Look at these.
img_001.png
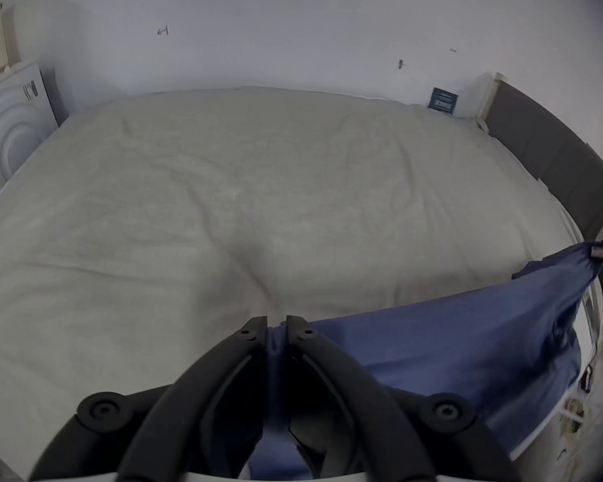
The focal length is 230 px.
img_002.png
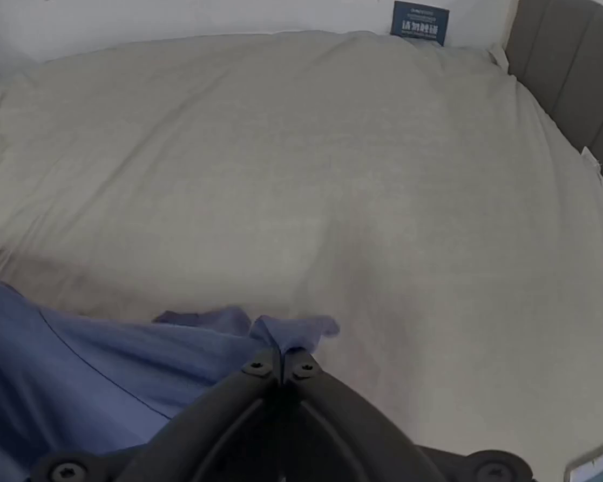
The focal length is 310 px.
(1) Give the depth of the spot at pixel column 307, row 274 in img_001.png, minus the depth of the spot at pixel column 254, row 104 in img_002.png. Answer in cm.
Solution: -18.7 centimetres
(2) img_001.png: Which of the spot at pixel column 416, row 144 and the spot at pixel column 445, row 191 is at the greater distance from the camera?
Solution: The spot at pixel column 416, row 144
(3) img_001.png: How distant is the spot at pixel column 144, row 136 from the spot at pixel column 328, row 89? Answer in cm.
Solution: 73.9 centimetres
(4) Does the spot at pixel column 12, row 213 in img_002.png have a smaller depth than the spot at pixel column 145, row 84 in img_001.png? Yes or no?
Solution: Yes
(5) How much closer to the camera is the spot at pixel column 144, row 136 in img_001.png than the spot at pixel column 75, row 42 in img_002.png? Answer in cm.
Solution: 34.0 centimetres
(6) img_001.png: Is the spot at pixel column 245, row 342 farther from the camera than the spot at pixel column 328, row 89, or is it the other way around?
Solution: The spot at pixel column 328, row 89
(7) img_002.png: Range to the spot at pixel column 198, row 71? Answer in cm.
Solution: 56.5 centimetres
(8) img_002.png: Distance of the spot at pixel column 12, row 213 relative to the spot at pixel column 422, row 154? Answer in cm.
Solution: 62.3 centimetres
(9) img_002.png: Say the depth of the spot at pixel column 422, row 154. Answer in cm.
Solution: 40.3 centimetres
